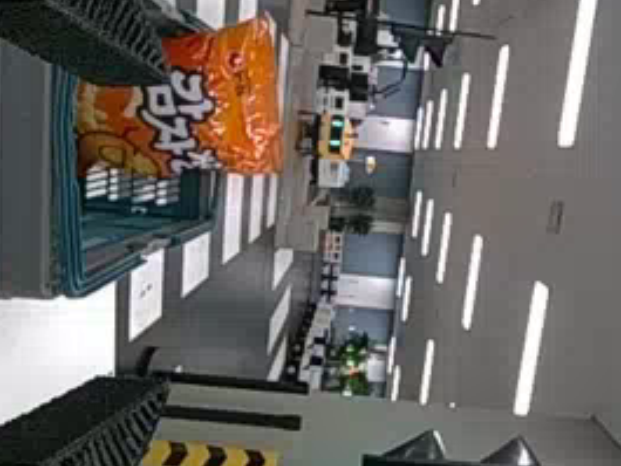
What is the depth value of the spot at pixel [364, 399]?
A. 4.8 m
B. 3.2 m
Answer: B
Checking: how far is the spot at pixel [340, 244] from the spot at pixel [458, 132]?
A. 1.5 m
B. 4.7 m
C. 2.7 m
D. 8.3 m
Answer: B
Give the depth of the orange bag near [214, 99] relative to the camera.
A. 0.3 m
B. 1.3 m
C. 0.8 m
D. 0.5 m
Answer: D
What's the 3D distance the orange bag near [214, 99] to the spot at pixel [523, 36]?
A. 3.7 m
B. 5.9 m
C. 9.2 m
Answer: B
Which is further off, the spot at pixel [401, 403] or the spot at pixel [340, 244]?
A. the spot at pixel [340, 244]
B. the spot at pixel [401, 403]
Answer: A
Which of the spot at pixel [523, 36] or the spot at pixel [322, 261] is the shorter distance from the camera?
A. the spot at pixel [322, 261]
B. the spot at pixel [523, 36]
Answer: B
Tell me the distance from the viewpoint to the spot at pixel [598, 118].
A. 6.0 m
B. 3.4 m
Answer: B
